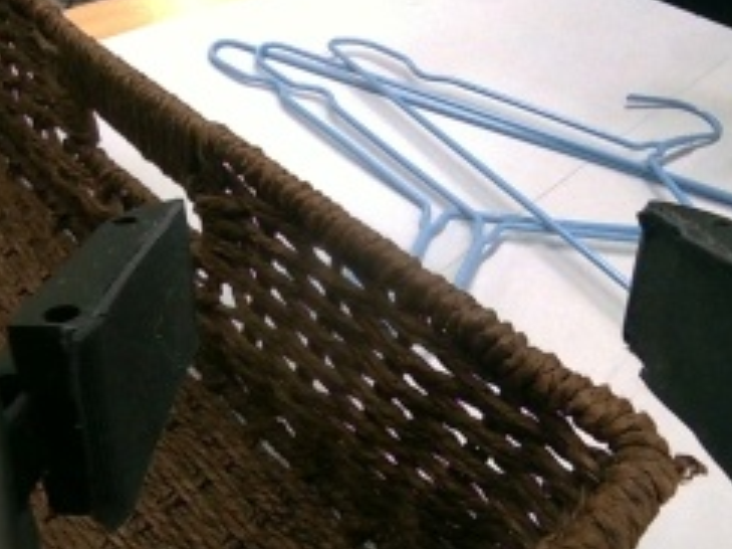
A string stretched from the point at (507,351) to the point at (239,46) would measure 0.389 m.
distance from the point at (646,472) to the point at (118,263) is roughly 0.094 m
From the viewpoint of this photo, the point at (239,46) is 0.463 m away.
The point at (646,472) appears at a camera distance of 0.114 m.
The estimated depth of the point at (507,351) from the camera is 0.135 m.
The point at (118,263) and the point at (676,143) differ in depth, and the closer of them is the point at (118,263).
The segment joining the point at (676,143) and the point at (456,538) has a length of 0.338 m.
